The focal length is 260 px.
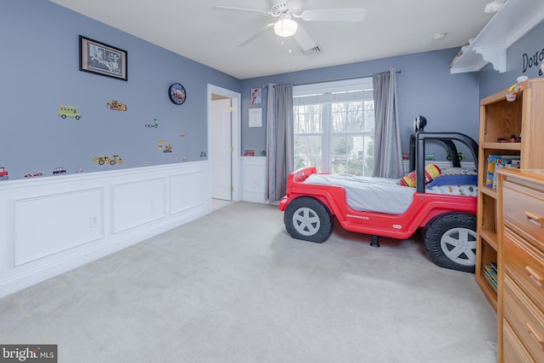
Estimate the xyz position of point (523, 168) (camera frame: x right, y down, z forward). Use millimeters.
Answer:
(1280, -65, 1322)

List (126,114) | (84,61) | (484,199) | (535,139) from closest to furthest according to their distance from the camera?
(535,139) → (484,199) → (84,61) → (126,114)

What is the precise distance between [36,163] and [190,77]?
2198mm

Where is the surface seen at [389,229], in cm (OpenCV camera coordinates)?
(117, 47, 256)

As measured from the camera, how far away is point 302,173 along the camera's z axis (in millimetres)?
3338

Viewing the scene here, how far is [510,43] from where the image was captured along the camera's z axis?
7.55ft

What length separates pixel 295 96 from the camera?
4349mm

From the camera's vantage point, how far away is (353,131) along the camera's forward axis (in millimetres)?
4017

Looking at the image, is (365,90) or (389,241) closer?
(389,241)

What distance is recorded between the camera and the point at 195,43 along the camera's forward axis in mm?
3142

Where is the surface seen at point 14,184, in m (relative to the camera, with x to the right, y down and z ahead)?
(-1.98, 0.03, 1.99)

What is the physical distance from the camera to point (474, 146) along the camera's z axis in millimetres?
2272

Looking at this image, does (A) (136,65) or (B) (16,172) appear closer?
(B) (16,172)

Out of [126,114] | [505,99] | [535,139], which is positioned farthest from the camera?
[126,114]

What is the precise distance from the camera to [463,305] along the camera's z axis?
176 centimetres

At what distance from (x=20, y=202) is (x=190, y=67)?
2.57 meters

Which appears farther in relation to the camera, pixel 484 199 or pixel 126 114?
pixel 126 114

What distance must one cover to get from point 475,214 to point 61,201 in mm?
3582

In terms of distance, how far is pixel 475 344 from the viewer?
55.6 inches

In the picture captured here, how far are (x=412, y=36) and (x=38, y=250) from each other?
4231mm

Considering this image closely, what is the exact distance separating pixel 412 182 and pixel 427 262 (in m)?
0.79

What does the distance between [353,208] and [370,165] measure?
146 cm

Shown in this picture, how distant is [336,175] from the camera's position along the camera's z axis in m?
3.27
